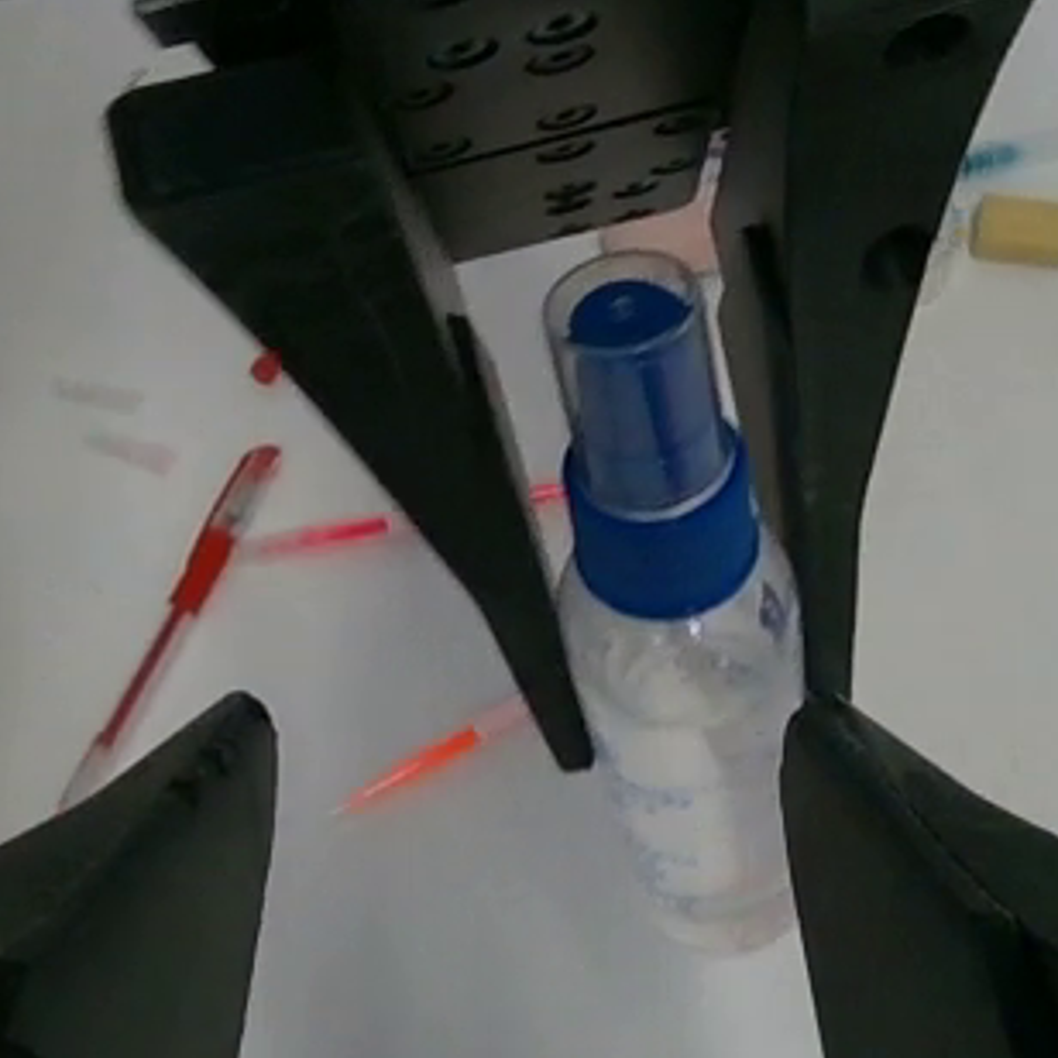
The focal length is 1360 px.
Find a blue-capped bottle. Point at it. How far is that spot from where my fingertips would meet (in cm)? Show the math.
Where the fingertips would meet: at (527, 733), depth ≈ 14.9 cm
Blue-capped bottle: at (678, 589), depth ≈ 16.2 cm
Ahead = object depth - fingertip depth = 16.2 - 14.9 = 1.3 cm
Right of the fingertips ≈ 1.8 cm
Down from the fingertips ≈ -1.5 cm
Total distance = sqrt(ahead^2 + right^2 + down^2) = sqrt(1.3^2 + 1.8^2 + (-1.5)^2) = 2.7 cm
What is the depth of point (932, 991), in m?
0.09
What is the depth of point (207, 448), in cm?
47.1
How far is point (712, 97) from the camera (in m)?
0.16
